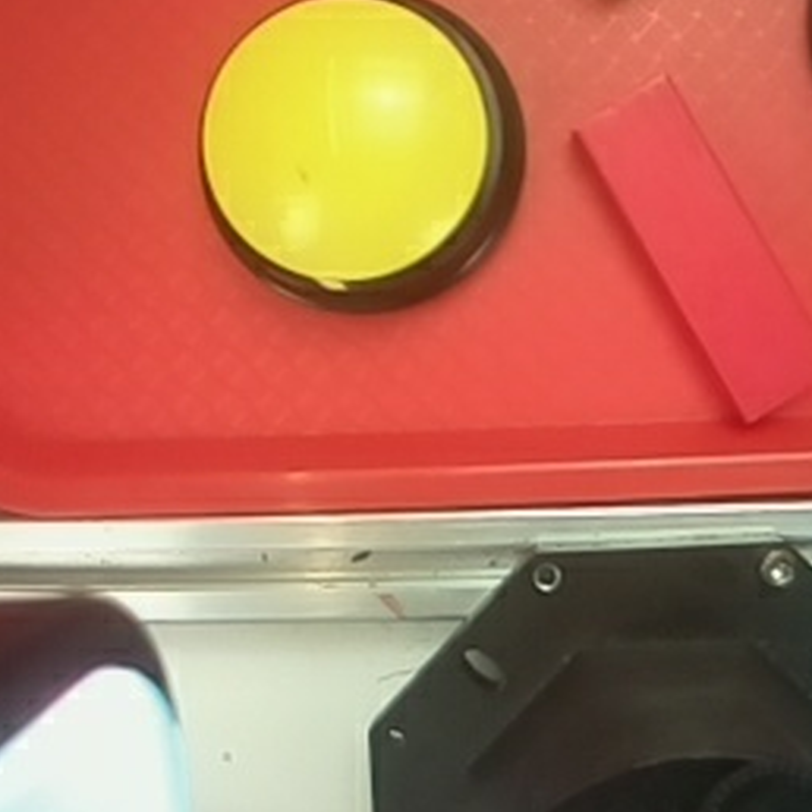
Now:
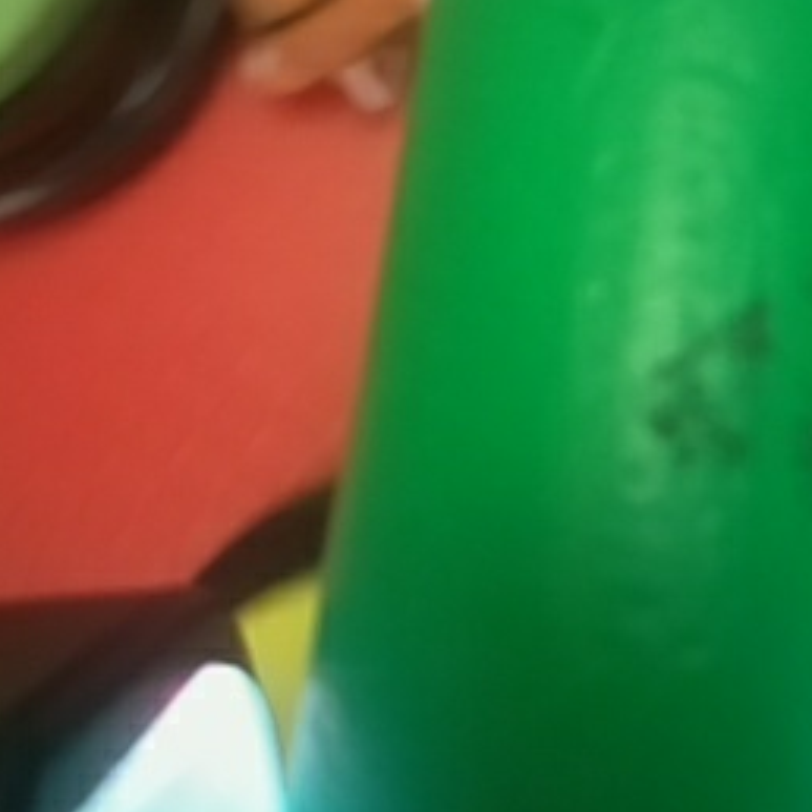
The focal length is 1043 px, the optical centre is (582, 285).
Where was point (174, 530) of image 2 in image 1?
[230, 45]
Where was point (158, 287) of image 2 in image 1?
out of view
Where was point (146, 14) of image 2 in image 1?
out of view
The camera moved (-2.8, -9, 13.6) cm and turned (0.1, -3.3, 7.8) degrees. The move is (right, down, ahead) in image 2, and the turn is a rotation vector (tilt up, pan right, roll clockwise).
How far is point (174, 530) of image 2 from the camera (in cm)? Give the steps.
In image 1: (230, 45)
Lens distortion: small
Corrected for the turn = (230, 45) rotated by (-0.1, 3.3, -7.8) degrees = (267, 96)
Parallax in y = 96 - 530 = -434 px
Pixels from centre = 96 - 285 = -189 px
Depth = (focal length * move down - pixels from centre * move ahead) / parallax = (1043 * (-9) - (-189) * 13.6) / (-434) = (-9387 - (-2570.4)) / (-434) = -6816.6 / (-434) = 15.7 cm
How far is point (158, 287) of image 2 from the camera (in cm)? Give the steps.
In image 1: out of view, so can't triangulate
Depth ~ 15.5 cm
